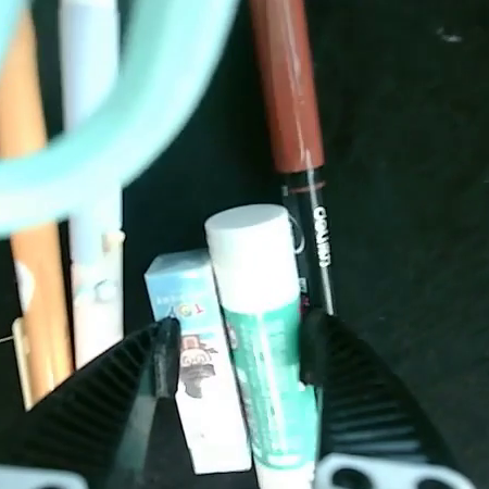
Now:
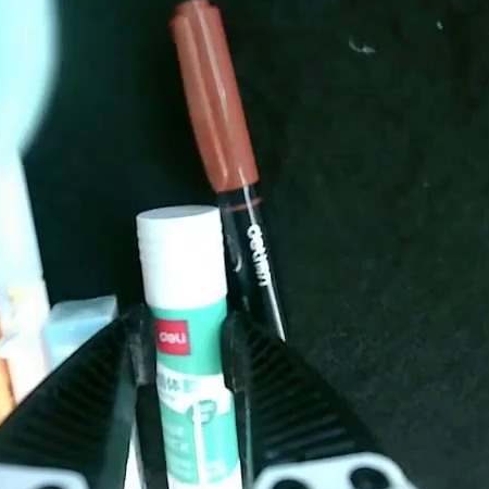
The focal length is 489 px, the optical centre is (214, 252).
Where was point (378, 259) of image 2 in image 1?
[429, 249]
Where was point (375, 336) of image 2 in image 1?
[412, 324]
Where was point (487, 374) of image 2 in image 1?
out of view
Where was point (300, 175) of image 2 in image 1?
[365, 158]
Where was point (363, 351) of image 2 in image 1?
[398, 337]
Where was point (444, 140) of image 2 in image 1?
out of view
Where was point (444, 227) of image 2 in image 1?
out of view
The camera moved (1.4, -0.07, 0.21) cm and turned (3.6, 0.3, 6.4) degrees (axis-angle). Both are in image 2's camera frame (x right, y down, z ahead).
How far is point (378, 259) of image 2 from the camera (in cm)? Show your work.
Same point in image 1: (429, 249)
Lens distortion: small
Without the rotation = (429, 249) rotated by (-3.6, -0.3, -6.4) degrees = (426, 256)
Shift in x = 426 - 378 = 48 px
Pixels from centre = 426 - 214 = 212 px
Depth = (focal length * move right - pixels from centre * move ahead) / shift = (489 * 1.4 - 212 * 0.21) / 48 = (684.6 - 44.52) / 48 = 640.08 / 48 = 13.3 cm
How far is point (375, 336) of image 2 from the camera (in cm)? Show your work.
Same point in image 1: (412, 324)
Lens distortion: small
Without the rotation = (412, 324) rotated by (-3.6, -0.3, -6.4) degrees = (420, 333)
Shift in x = 420 - 375 = 45 px
Pixels from centre = 420 - 214 = 206 px
Depth = (focal length * move right - pixels from centre * move ahead) / shift = (489 * 1.4 - 206 * 0.21) / 45 = (684.6 - 43.26) / 45 = 641.34 / 45 = 14.3 cm
